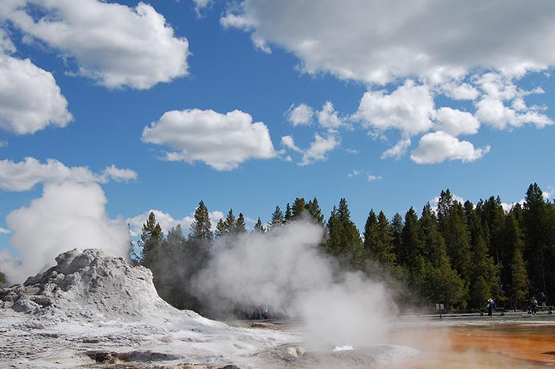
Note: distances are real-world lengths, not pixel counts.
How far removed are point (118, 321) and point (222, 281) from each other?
1752 cm

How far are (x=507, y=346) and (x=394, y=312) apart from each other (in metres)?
22.9

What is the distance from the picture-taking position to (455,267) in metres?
54.0

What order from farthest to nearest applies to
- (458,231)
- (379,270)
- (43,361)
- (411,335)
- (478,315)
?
1. (458,231)
2. (379,270)
3. (478,315)
4. (411,335)
5. (43,361)

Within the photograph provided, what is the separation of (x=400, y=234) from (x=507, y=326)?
133ft

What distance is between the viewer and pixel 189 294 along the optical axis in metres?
43.6

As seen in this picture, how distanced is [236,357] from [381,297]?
23807 mm

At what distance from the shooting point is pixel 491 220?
69.7 meters

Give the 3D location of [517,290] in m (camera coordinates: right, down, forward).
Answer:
(23.83, 10.55, 51.33)

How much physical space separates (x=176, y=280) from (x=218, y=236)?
13.0 m

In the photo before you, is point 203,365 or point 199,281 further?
point 199,281

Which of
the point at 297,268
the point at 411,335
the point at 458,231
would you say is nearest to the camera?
the point at 411,335

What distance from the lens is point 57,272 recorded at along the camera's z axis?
23.8 m

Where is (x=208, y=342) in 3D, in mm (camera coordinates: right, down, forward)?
(-2590, 5978, 19721)

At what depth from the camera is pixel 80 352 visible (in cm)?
1791

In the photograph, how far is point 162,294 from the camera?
46.4m

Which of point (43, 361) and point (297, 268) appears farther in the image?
point (297, 268)

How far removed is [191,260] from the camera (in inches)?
1873

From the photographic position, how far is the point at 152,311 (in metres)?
22.6

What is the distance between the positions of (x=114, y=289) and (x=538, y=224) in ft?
182

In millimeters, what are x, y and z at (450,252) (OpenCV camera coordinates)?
(18655, 7408, 56089)

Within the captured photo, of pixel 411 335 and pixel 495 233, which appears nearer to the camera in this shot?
pixel 411 335

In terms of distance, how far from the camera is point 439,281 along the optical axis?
4592 cm
